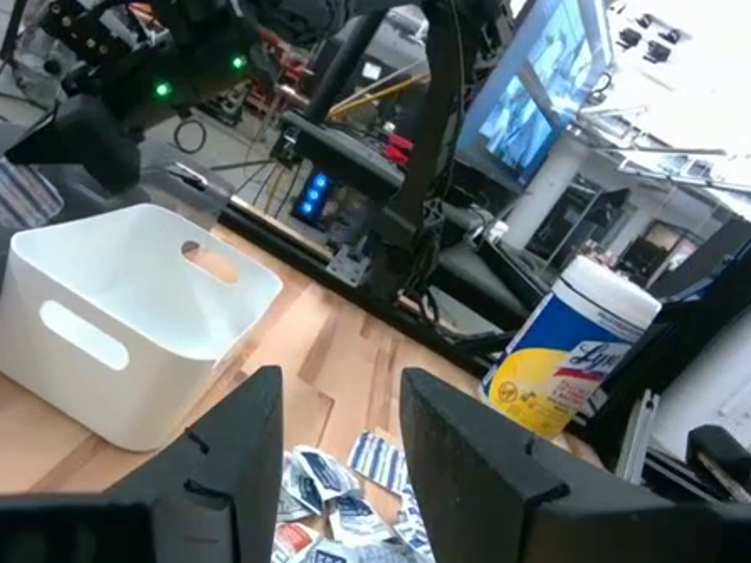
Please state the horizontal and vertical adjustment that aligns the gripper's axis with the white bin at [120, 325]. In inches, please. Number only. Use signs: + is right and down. -4.1, 2.4
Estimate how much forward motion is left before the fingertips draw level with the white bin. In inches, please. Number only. 6.7
